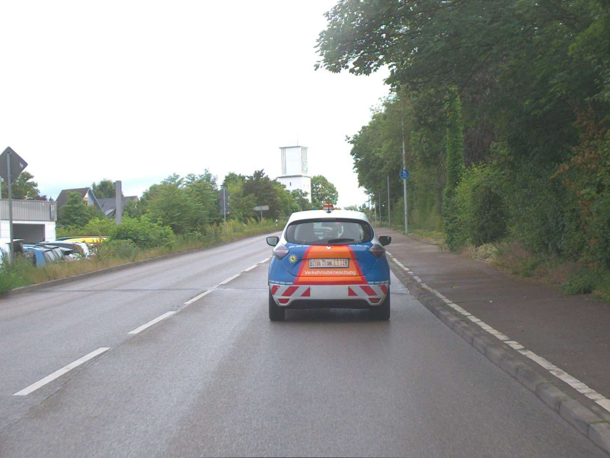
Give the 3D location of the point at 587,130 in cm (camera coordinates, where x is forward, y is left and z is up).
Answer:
(2364, -509, 176)

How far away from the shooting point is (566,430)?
9.19 m

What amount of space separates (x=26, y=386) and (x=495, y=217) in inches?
1051

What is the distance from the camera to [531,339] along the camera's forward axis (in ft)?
47.0

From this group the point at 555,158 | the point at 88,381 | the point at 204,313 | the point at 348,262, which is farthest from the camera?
the point at 555,158

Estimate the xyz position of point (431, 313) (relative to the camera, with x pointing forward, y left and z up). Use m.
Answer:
(19.72, -1.91, -1.26)

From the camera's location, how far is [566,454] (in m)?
8.29

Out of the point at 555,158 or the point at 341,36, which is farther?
the point at 555,158

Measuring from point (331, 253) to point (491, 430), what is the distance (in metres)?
8.17

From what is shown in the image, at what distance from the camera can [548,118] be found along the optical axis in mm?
24631

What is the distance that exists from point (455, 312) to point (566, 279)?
5.06 metres

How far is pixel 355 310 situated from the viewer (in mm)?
17308

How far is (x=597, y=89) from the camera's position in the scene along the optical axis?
21239 mm

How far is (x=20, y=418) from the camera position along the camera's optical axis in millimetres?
9816

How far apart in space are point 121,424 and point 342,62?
636 inches

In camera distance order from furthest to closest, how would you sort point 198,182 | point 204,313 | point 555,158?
point 198,182, point 555,158, point 204,313

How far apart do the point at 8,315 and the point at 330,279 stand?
18.1 ft

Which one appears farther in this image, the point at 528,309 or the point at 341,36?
the point at 341,36

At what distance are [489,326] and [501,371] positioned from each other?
3689mm

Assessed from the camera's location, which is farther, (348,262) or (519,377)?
(348,262)

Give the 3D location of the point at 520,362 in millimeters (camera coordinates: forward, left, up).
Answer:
(12328, -2028, -1247)

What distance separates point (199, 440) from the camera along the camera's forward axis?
8796 mm

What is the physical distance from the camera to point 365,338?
52.3ft
